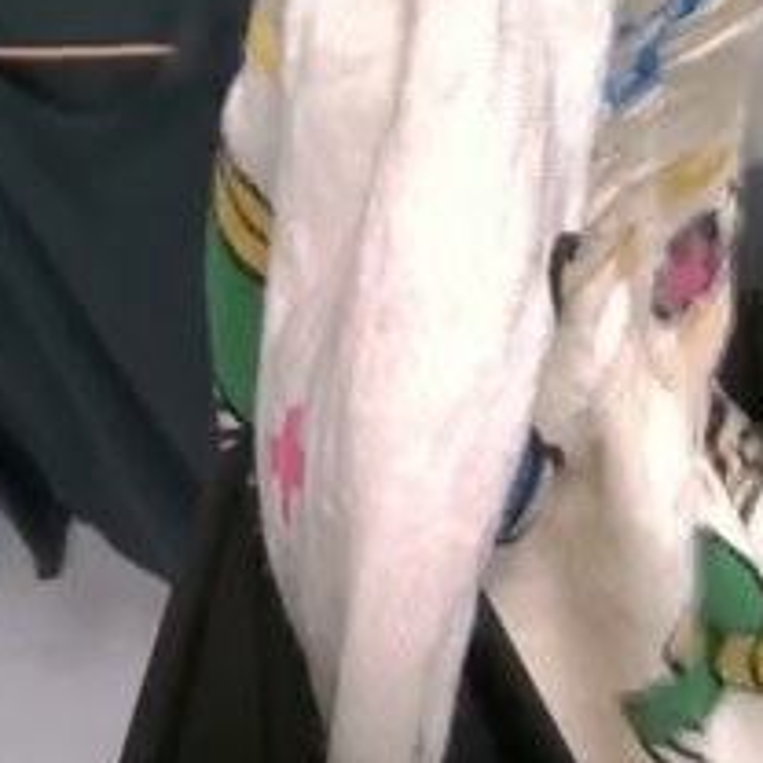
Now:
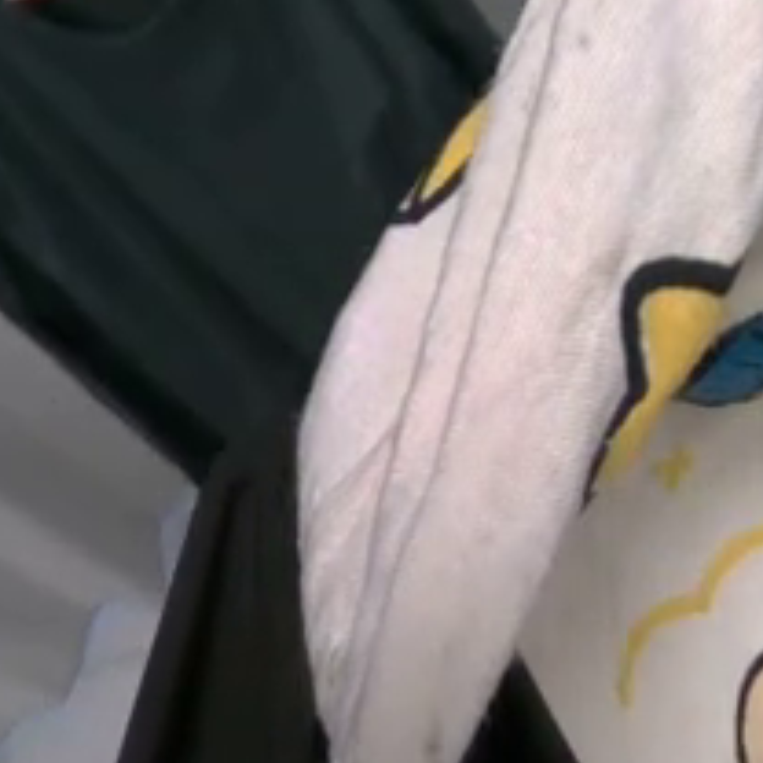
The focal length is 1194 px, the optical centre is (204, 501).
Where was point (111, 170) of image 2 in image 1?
[29, 231]
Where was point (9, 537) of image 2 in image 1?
out of view
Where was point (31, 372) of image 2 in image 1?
out of view
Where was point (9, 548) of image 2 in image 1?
out of view
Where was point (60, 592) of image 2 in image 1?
out of view
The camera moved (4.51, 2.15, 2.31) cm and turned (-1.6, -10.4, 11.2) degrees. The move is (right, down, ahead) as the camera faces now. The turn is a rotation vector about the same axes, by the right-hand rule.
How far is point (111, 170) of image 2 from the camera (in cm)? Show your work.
Same point in image 1: (29, 231)
Lens distortion: small
Without the rotation = (29, 231) rotated by (1.6, 10.4, -11.2) degrees = (193, 218)
Disparity in x = 193 − 111 = 82 px
Pixels from centre = 193 − 204 = -11 px
Depth = (focal length × move right − pixels from centre × move ahead) / disparity = (1194 × 4.51 − (-11) × 2.31) / 82 = (5384.94 − (-25.41)) / 82 = 5410.35 / 82 = 66.0 cm
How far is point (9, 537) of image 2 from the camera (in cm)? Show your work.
Same point in image 1: out of view, so can't triangulate
Depth by eye ≈ 148.3 cm
